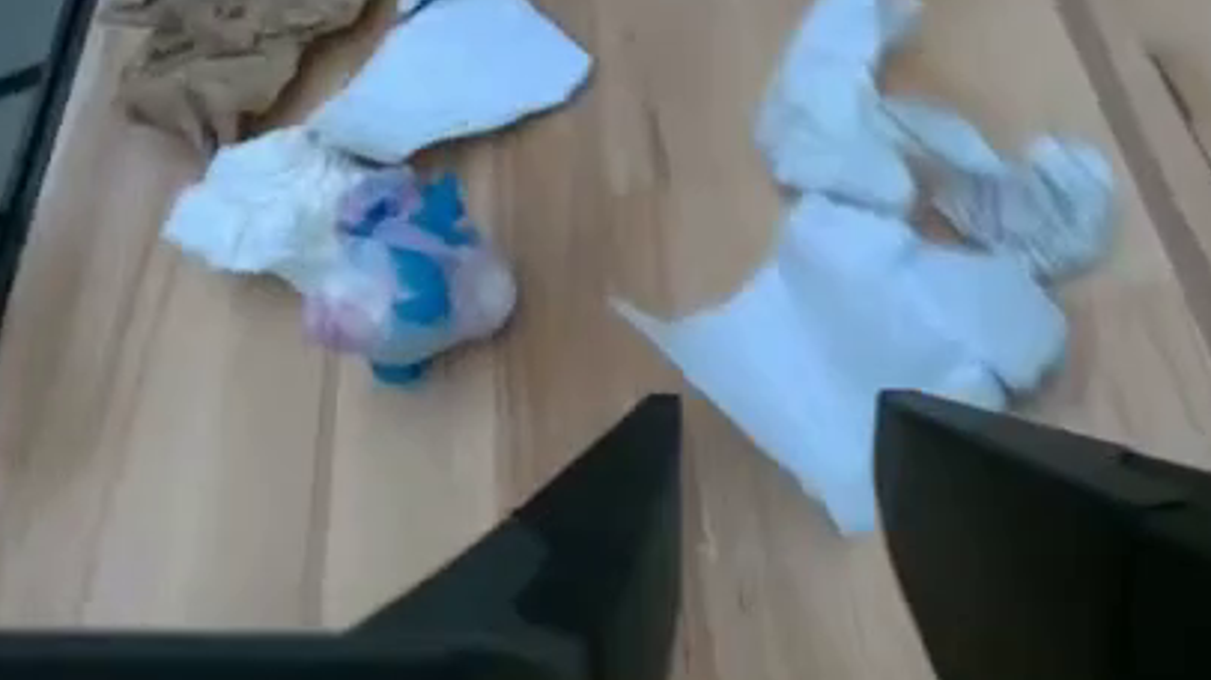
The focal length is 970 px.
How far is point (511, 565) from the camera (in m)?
0.068
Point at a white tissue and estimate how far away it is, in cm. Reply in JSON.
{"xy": [872, 314], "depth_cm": 22.4}
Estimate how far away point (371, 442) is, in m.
0.266
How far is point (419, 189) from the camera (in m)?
0.258
